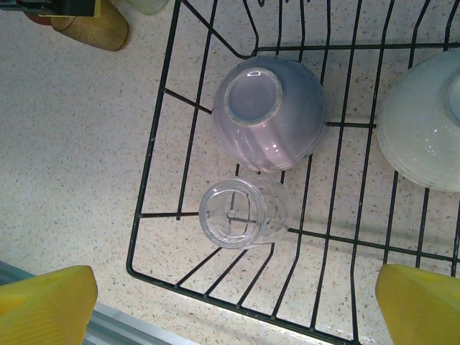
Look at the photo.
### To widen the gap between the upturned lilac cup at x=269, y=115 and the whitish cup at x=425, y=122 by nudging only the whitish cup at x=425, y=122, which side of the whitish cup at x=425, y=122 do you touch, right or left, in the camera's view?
Left.

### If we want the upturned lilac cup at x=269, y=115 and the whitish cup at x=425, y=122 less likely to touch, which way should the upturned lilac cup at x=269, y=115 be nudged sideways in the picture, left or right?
Left.

